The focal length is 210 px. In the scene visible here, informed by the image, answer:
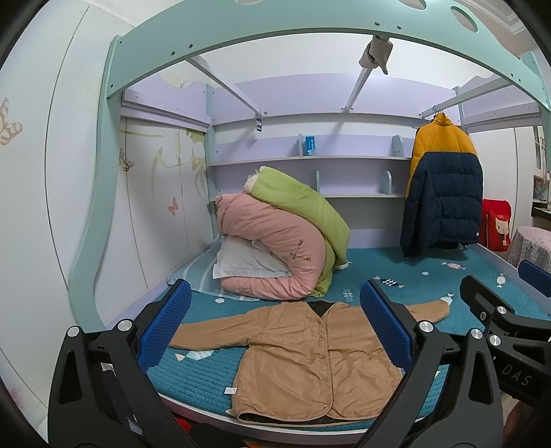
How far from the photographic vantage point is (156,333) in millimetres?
72

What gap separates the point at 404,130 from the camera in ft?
3.680

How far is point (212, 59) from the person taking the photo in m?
1.196

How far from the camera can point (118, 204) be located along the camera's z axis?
664 mm

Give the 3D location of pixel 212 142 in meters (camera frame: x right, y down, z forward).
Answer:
(-0.445, -0.558, 1.360)

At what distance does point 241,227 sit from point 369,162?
0.890 meters

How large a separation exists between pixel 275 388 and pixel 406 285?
78.1 cm

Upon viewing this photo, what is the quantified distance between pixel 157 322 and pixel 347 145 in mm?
1362

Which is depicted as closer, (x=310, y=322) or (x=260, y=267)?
(x=310, y=322)

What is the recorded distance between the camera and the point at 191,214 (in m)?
1.198

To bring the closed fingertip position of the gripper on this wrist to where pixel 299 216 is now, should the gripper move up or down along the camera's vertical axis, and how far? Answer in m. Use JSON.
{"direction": "up", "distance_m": 0.062}

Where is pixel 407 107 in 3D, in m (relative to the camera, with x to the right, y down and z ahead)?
(0.872, -0.761, 1.045)

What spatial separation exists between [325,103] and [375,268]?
104.3cm

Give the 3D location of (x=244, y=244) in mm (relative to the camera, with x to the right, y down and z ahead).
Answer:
(-141, 99, 941)

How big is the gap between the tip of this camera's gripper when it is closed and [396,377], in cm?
58.6

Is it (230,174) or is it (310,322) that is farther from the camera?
(230,174)

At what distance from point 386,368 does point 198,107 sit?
158.8 cm

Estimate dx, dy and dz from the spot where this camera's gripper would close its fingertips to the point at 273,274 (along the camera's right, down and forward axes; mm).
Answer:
(-11, 186, 755)

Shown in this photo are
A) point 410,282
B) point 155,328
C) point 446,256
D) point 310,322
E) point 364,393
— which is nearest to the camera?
point 155,328

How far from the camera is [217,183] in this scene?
1.441 meters

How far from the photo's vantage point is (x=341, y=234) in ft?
3.292

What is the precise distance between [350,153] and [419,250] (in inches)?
28.58

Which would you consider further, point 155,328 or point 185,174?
point 185,174

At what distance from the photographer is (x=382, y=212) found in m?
1.288

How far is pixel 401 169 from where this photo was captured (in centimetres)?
114.4

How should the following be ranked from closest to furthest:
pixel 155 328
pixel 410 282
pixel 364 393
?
pixel 155 328
pixel 364 393
pixel 410 282

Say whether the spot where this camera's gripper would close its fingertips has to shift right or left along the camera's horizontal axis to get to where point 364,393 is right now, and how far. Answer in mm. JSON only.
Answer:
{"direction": "right", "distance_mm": 229}
